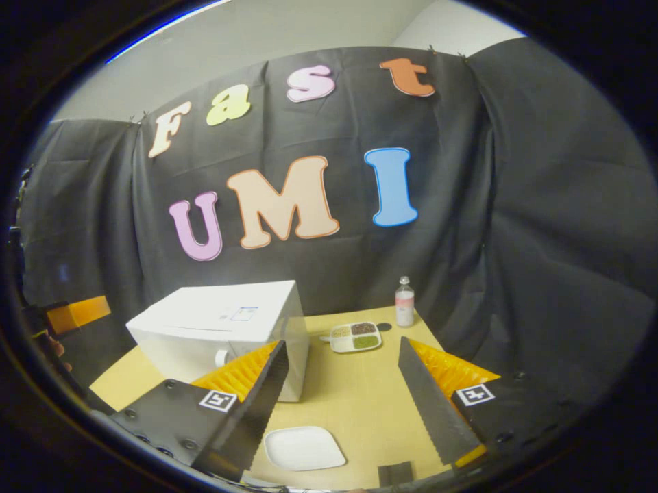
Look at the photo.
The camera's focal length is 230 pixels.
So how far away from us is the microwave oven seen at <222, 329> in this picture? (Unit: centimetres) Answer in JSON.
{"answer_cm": 36.5}
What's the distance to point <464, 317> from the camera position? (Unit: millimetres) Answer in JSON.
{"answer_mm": 794}
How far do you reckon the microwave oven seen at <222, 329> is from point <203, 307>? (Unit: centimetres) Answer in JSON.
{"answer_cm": 15.9}
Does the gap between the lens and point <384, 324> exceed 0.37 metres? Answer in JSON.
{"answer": true}
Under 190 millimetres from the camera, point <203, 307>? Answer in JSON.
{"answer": false}
